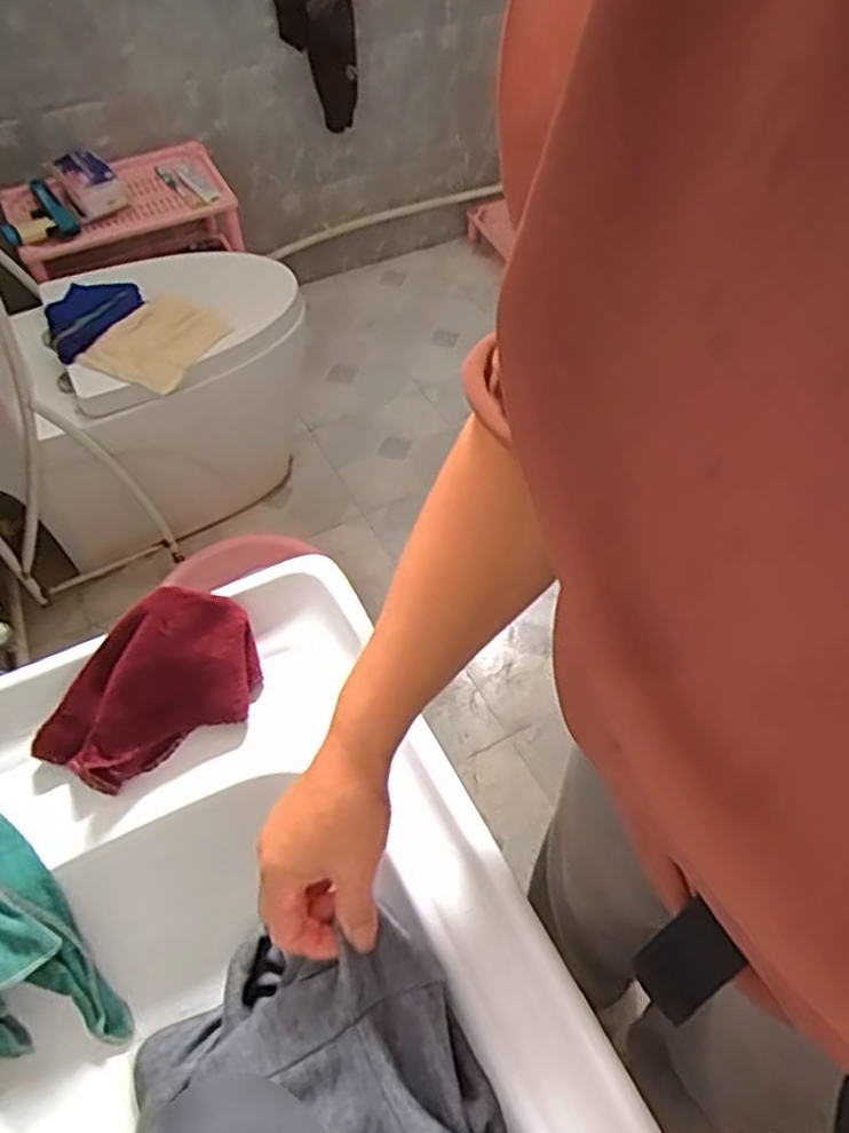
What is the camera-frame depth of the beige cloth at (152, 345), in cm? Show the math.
Opposite edges: (77, 361), (228, 329)
Actual size across the view ≈ 27.9 cm
Apparent size = √((228 − 77)² + (361 − 329)²) = 154 px
Focal length ≈ 780 px
Distance from the camera = focal length × actual size ÷ apparent size = 780 × 27.9 ÷ 154 = 141.3 cm
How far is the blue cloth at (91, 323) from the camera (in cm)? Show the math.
Opposite edges: (53, 351), (134, 283)
Actual size across the view ≈ 19.3 cm
Apparent size = √((134 − 53)² + (351 − 283)²) = 106 px
Distance from the camera = focal length × actual size ÷ apparent size = 780 × 19.3 ÷ 106 = 142.0 cm
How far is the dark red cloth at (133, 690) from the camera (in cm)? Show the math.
Opposite edges: (235, 601), (91, 787)
Actual size across the view ≈ 17.0 cm
Apparent size = √((235 − 91)² + (787 − 601)²) = 235 px
Distance from the camera = focal length × actual size ÷ apparent size = 780 × 17.0 ÷ 235 = 56.4 cm
